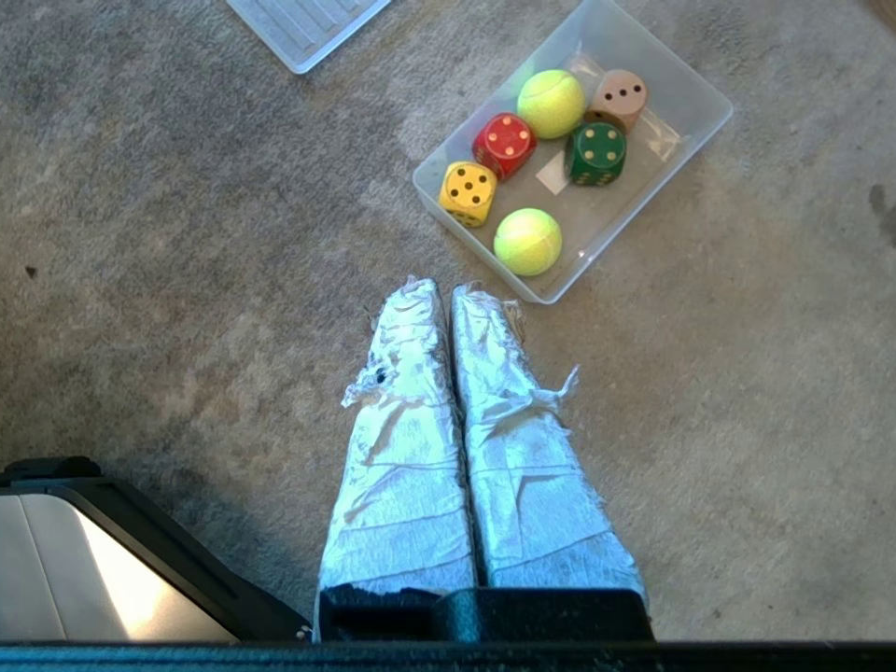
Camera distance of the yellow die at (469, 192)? The range from the camera to the yellow die at (469, 192) is 58 centimetres.
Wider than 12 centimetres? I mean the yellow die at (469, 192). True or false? false
